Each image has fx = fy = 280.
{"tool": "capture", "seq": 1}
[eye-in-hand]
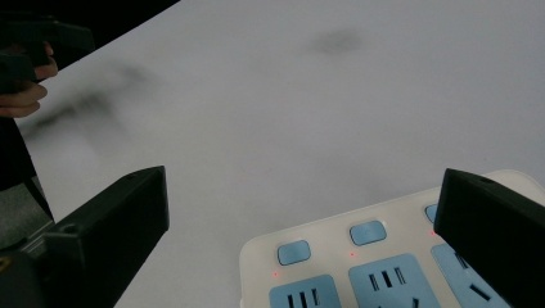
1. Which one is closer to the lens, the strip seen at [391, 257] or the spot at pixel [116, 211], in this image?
the spot at pixel [116, 211]
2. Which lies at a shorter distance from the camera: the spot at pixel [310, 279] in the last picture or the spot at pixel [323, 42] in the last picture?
the spot at pixel [310, 279] in the last picture
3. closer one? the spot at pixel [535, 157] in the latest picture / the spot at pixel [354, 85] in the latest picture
the spot at pixel [535, 157] in the latest picture
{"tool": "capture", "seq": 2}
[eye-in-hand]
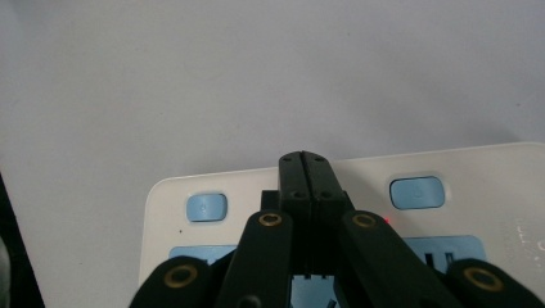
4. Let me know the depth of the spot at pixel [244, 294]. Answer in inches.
1.9 in
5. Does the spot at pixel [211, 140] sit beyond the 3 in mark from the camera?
yes
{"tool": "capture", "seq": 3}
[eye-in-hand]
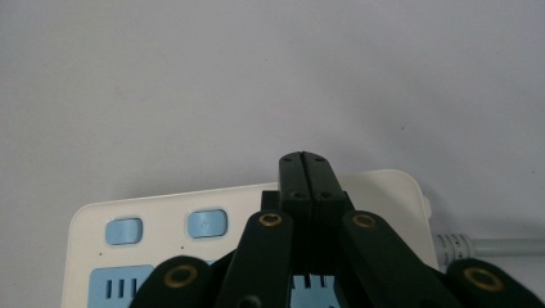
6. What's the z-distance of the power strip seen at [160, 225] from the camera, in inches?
5.0 in
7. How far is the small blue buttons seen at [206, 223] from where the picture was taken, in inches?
4.9 in
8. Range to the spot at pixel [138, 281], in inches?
4.9 in
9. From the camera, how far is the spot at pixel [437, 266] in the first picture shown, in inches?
5.2 in
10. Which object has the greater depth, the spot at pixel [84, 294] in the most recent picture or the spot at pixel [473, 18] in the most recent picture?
the spot at pixel [473, 18] in the most recent picture
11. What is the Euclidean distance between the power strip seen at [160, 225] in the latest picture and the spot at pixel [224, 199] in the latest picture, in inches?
1.3 in
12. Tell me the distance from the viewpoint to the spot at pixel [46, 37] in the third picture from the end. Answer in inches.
12.6 in
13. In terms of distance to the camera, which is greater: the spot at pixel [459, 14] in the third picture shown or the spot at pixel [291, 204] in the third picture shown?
the spot at pixel [459, 14] in the third picture shown
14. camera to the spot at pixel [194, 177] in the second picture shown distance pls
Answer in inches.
5.0 in
